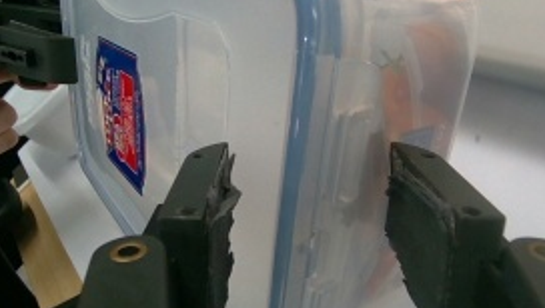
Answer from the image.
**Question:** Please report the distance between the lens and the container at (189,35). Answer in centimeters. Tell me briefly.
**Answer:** Along the camera's viewing axis, the container at (189,35) is 13.0 centimeters out.

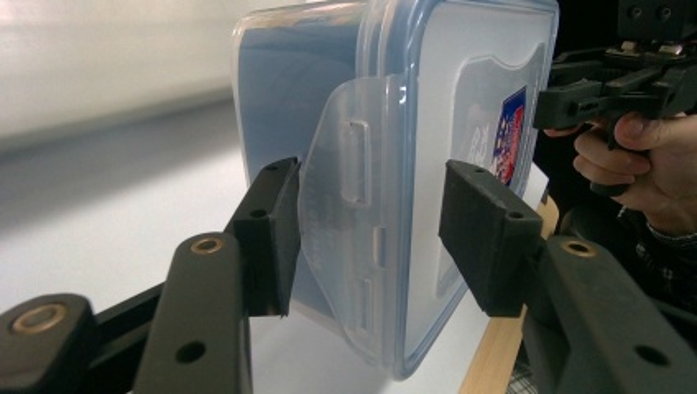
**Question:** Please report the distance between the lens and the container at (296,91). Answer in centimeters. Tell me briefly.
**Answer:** Along the camera's viewing axis, the container at (296,91) is 12.3 centimeters out.

